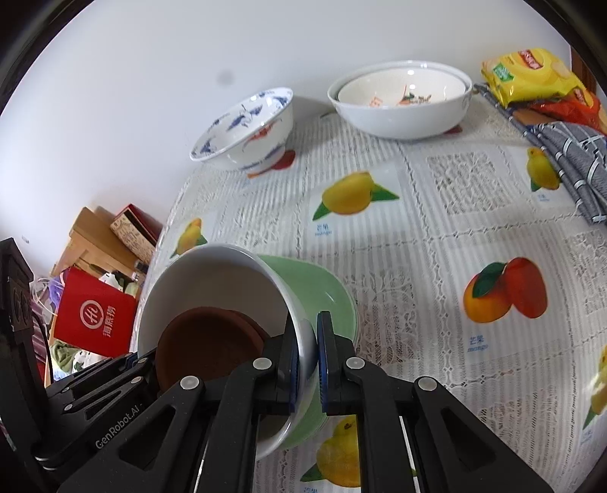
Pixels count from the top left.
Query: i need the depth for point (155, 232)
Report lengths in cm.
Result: ~64.8 centimetres
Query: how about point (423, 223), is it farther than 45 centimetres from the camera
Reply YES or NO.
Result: NO
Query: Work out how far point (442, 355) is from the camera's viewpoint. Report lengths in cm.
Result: ~13.5 centimetres
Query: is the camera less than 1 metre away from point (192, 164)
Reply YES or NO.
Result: YES
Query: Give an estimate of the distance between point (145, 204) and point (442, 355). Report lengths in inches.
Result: ~29.9 inches
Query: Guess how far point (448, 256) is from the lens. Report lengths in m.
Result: ~0.166 metres
